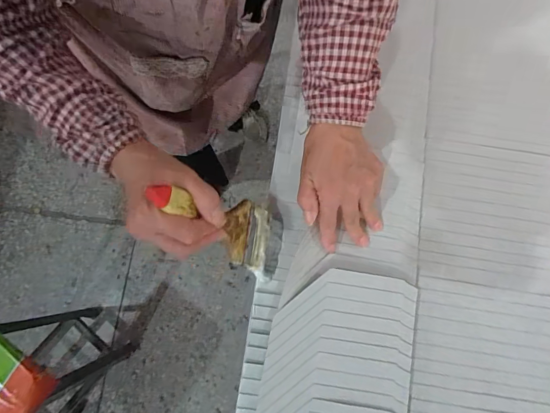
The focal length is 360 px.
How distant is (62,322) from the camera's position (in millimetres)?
987

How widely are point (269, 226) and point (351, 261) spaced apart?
0.108 m

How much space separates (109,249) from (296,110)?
3.155ft

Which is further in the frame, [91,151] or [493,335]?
[493,335]

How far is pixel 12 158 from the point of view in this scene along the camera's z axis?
126.9 centimetres

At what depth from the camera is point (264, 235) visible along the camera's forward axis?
414mm

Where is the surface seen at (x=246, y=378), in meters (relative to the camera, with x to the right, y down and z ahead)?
(-0.031, 0.188, 0.391)

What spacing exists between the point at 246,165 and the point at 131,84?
2.416 ft

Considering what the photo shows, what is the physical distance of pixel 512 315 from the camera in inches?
17.76

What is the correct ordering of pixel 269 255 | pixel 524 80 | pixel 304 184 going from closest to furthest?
pixel 304 184 → pixel 269 255 → pixel 524 80

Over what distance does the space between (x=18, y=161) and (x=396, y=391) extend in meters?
1.431

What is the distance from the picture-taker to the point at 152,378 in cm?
110.1

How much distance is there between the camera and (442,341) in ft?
1.471

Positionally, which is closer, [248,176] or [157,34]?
[157,34]

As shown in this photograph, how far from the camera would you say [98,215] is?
3.946ft

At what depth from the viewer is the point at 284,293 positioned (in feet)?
1.300

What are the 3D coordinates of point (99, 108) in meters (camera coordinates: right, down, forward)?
(-0.165, -0.092, 0.327)

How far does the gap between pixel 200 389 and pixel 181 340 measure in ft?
0.516

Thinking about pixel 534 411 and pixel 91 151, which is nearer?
pixel 91 151

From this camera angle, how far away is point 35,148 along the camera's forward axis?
1258mm

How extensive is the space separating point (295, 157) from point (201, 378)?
0.923m

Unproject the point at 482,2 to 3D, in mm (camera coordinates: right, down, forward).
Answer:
(322, -317, 577)

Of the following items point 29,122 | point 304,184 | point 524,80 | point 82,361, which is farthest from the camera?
point 29,122
